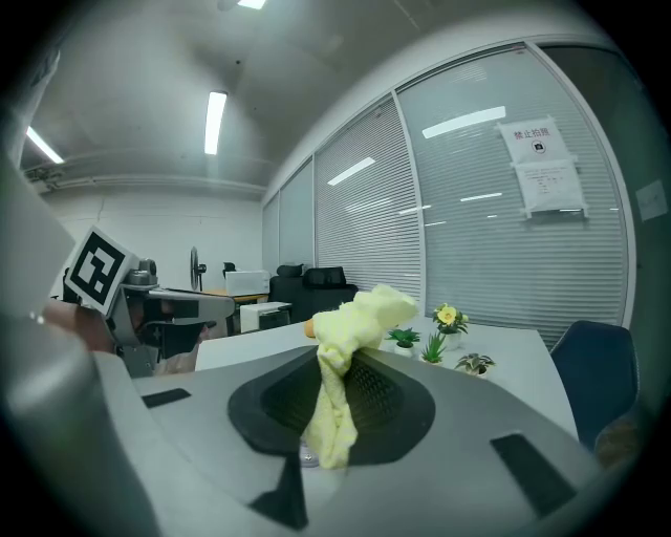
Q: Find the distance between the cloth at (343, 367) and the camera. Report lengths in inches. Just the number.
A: 4
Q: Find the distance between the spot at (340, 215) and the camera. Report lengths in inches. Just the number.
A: 55
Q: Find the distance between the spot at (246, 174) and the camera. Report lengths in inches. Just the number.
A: 115
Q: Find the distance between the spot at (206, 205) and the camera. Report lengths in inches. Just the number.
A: 109
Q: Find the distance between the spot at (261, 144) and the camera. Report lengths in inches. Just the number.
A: 89
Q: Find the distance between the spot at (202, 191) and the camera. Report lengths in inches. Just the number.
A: 106
